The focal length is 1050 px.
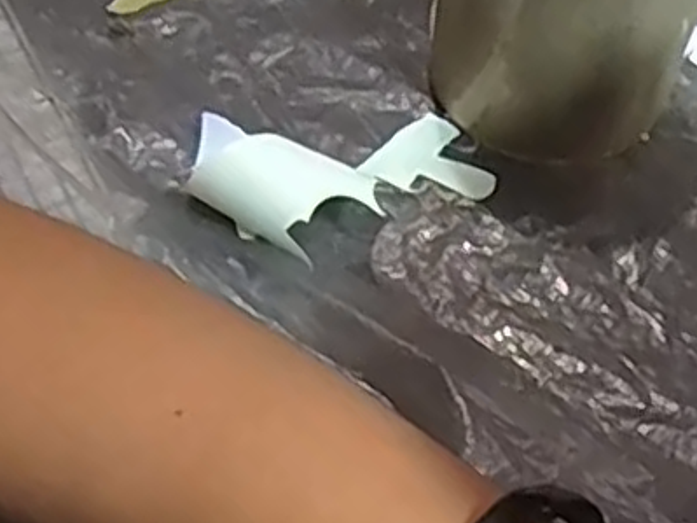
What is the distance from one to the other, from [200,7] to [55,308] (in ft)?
0.644

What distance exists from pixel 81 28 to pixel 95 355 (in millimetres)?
202

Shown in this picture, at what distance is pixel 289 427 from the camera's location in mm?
221

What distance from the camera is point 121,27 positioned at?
401 mm

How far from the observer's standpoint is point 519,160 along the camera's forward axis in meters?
0.365

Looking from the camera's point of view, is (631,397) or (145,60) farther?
(145,60)

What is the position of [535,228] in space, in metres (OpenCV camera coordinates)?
(0.062, -0.011, 0.347)

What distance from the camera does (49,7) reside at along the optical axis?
412 millimetres

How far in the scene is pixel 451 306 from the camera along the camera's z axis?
33.1 cm

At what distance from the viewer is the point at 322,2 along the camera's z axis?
1.363ft

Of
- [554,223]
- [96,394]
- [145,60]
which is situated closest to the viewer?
[96,394]

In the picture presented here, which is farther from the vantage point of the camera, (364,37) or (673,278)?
(364,37)

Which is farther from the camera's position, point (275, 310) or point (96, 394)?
point (275, 310)

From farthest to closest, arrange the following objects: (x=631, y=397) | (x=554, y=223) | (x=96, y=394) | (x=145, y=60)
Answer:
(x=145, y=60) > (x=554, y=223) > (x=631, y=397) > (x=96, y=394)

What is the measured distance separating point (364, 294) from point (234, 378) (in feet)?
0.354

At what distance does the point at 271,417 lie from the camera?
224mm

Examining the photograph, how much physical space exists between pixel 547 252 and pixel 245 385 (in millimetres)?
145

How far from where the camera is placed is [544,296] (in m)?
0.333

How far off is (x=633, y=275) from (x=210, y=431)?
16.8cm

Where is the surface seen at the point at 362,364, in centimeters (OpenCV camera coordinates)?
(0.5, 3.2, 32.2)

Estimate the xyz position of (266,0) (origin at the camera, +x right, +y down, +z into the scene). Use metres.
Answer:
(-0.032, -0.102, 0.416)

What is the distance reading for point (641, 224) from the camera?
0.349 metres

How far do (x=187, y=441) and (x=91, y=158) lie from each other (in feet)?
0.533
